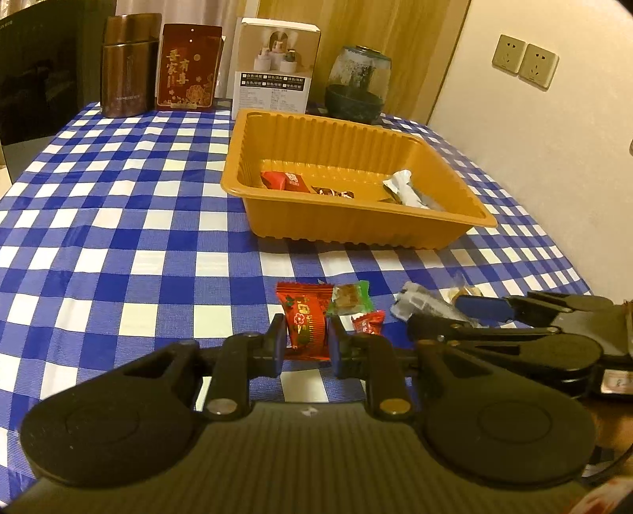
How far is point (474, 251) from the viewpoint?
0.328 metres

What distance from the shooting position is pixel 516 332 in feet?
0.421

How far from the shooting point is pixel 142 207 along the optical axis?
0.858 feet

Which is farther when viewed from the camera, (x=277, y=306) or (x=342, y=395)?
(x=277, y=306)

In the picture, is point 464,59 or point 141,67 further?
point 464,59

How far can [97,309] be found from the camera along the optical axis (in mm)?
172

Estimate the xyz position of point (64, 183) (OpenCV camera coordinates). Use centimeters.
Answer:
(-29.3, -7.9, 25.6)

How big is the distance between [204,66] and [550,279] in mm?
654

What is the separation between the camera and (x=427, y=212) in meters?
0.242

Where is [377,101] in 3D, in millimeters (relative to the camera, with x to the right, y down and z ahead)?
(138, -301, 534)

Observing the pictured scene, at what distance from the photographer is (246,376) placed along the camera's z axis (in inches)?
2.88

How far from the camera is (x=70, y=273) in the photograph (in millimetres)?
184

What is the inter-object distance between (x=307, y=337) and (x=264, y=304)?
7.9 centimetres

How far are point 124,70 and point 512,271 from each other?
2.189 ft

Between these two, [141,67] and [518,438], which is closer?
[518,438]

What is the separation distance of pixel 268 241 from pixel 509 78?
62.9cm

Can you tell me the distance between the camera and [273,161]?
1.250ft

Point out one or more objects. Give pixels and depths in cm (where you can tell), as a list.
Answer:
- red candy packet [307,324]: 15.0 cm
- blue-and-white checked tablecloth [119,222]: 23.9 cm
- small dark sweet [332,193]
